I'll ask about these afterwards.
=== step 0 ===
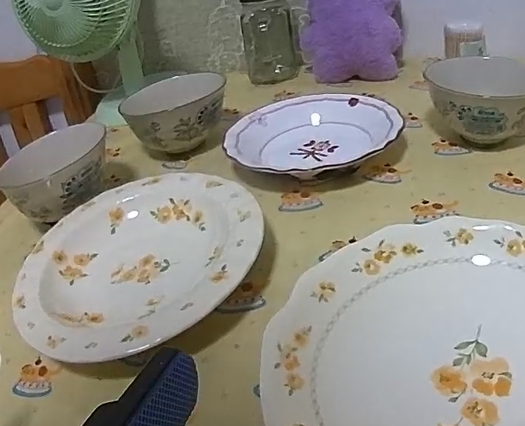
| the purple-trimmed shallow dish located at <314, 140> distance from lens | 49.1cm |
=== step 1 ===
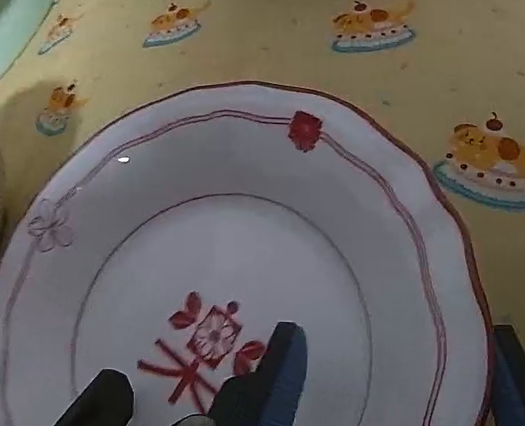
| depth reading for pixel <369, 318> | 13.1cm |
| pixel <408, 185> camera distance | 12.3cm |
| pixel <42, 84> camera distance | 28.1cm |
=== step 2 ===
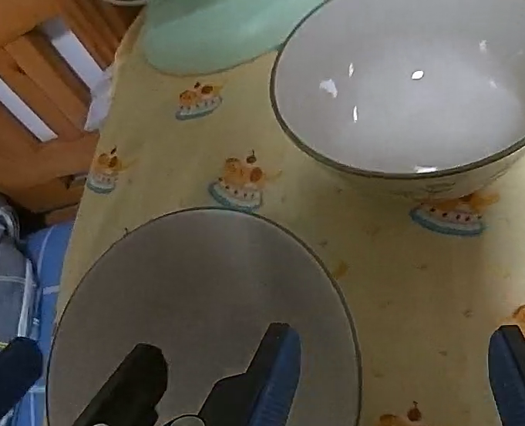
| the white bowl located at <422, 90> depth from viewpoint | 22.1cm |
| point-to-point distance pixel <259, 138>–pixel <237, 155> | 1.7cm |
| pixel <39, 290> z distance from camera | 72.2cm |
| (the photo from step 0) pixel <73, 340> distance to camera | 27.4cm |
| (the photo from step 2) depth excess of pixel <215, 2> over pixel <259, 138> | 6.0cm |
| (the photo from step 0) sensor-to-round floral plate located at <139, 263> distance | 37.1cm |
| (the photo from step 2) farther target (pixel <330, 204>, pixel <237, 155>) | pixel <237, 155> |
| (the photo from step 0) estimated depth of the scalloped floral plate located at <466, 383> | 22.1cm |
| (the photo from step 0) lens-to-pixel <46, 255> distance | 36.5cm |
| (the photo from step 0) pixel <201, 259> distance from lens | 35.3cm |
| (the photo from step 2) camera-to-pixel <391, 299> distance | 20.4cm |
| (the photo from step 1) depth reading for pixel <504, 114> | 15.6cm |
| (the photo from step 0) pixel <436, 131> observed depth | 47.4cm |
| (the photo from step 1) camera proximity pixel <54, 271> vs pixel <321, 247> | pixel <321, 247> |
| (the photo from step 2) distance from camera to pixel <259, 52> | 32.0cm |
